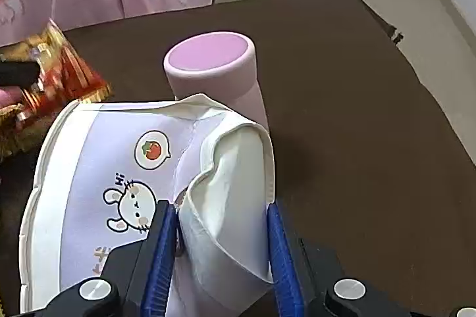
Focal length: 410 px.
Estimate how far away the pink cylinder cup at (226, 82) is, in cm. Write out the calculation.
Actual size ~ 4.4 cm
Endpoints: (172, 91), (258, 77)
Size in pixels = sqrt((258 - 172)**2 + (91 - 77)**2) = 87 px
Depth = focal length * actual size / size in pixels = 410 * 4.4 / 87 = 20.7 cm
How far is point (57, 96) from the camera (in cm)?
23.7
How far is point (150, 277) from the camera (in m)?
0.083
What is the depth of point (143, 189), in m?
0.130
